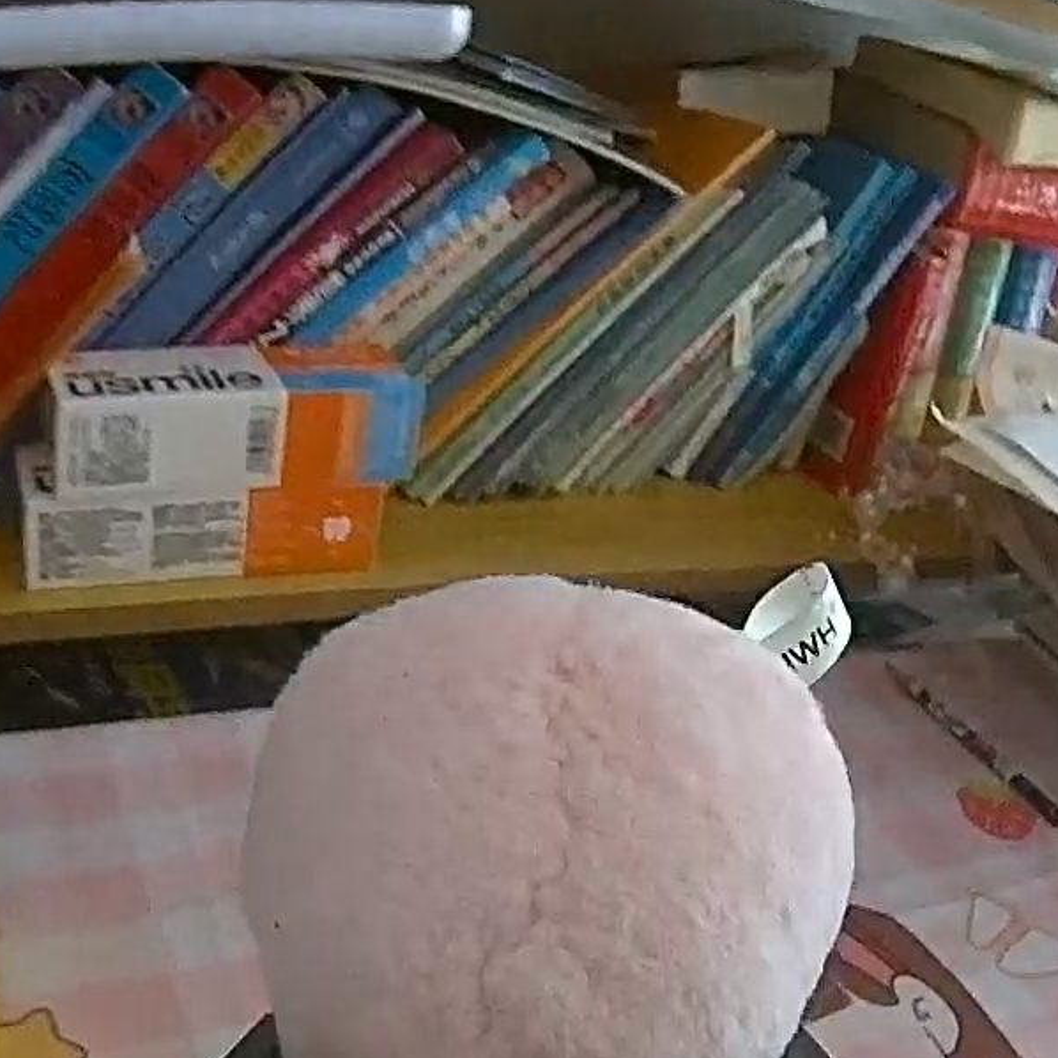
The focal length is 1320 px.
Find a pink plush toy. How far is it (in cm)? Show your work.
Pixel: (552, 827)
Edges: (269, 982), (813, 989)
Size in the image = √((813 − 269)² + (989 − 982)²) = 544 px
Actual size ≈ 5.3 cm
Distance from the camera = focal length × actual size ÷ size in the image = 1320 × 5.3 ÷ 544 = 12.9 cm
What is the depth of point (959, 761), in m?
0.573
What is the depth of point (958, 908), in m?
0.489
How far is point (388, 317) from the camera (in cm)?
53.5
